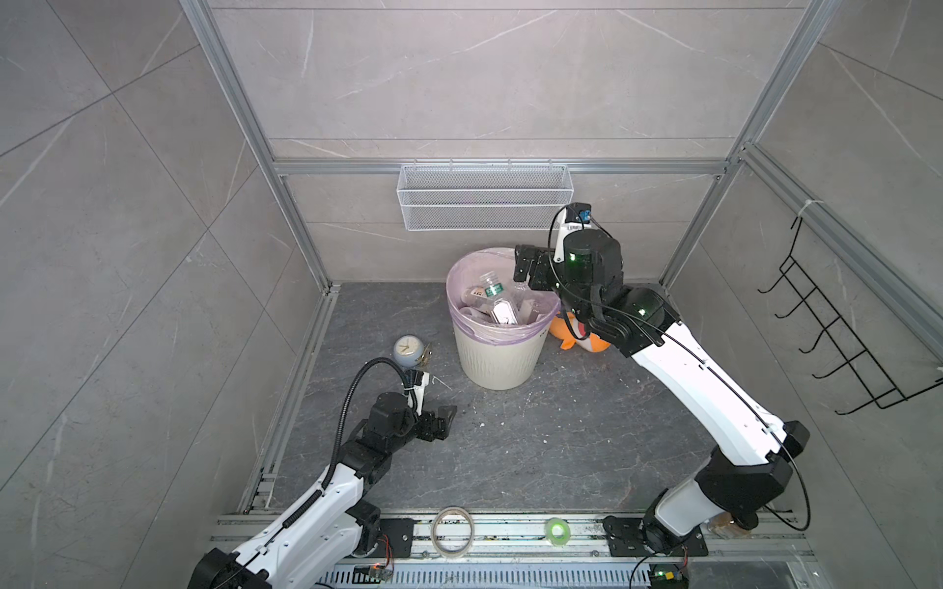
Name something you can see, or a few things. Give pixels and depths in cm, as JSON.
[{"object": "white wire mesh basket", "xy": [438, 202], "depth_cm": 95.2}, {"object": "clear tape roll", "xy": [446, 509], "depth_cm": 77.3}, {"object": "aluminium base rail", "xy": [405, 551], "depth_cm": 73.4}, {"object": "green tape roll", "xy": [558, 531], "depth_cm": 76.8}, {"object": "cream ribbed trash bin", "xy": [515, 363], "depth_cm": 85.2}]
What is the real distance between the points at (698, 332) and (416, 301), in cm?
89.1
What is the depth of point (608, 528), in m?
0.76
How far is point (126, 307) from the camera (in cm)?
57.4
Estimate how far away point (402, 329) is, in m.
1.10
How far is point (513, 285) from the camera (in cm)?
90.4
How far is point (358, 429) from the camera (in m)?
0.65
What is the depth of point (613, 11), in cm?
70.0
